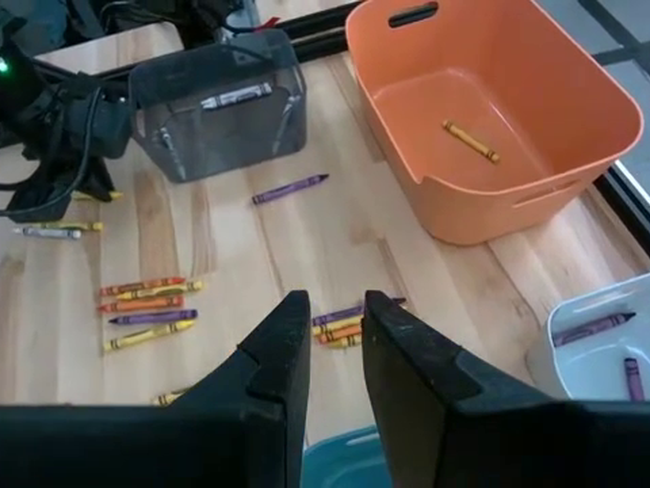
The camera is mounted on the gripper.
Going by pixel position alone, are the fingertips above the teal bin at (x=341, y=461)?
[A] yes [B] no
[A] yes
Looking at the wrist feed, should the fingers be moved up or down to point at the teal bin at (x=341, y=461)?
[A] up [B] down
[B] down
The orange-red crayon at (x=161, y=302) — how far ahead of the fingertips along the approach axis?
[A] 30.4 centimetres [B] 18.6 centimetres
[A] 30.4 centimetres
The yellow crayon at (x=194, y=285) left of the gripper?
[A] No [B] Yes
[B] Yes
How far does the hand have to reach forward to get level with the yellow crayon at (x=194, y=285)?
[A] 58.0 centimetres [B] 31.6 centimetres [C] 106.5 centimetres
[B] 31.6 centimetres
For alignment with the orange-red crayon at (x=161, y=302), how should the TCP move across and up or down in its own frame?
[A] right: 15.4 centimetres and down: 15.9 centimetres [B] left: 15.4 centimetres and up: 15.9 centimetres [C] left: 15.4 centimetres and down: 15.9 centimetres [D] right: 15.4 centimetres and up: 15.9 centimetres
[C] left: 15.4 centimetres and down: 15.9 centimetres
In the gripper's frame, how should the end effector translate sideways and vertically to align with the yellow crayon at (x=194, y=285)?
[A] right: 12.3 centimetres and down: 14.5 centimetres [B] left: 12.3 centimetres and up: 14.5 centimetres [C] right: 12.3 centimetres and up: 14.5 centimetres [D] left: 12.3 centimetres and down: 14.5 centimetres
[D] left: 12.3 centimetres and down: 14.5 centimetres
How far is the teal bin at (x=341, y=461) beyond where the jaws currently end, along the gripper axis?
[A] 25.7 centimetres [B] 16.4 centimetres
[B] 16.4 centimetres
